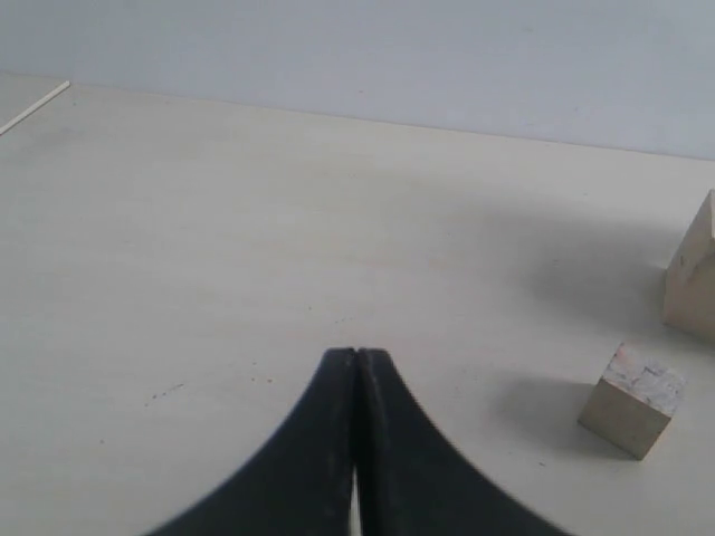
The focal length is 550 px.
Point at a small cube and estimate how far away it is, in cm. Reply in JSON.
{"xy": [634, 401], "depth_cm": 29.8}
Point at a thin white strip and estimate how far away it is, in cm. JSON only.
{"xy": [63, 86], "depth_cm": 64.4}
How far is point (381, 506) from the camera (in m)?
0.07
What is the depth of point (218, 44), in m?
0.62
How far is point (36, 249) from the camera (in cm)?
40.5
